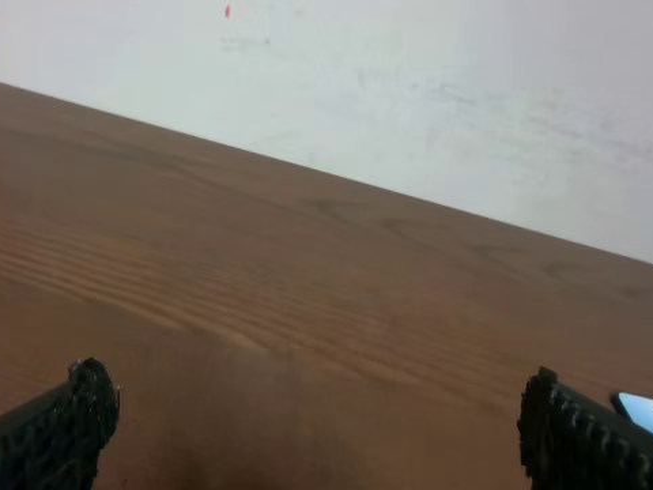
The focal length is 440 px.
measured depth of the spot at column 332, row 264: 0.440 meters.
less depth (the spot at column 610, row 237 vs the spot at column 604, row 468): The spot at column 604, row 468.
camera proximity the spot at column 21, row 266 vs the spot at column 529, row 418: The spot at column 529, row 418.
